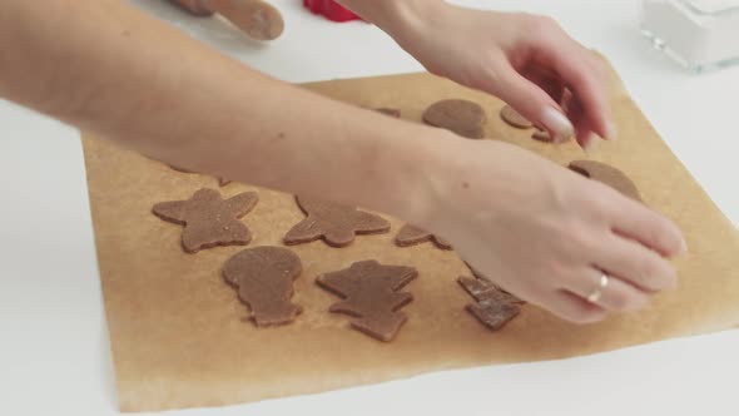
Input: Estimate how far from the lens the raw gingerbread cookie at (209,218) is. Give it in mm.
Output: Roughly 1061 millimetres.
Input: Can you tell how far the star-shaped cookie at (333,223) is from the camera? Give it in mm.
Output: Roughly 1060 millimetres.
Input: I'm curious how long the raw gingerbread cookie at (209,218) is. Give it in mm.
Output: Roughly 64 millimetres.
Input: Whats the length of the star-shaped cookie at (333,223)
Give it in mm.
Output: Roughly 67 millimetres.
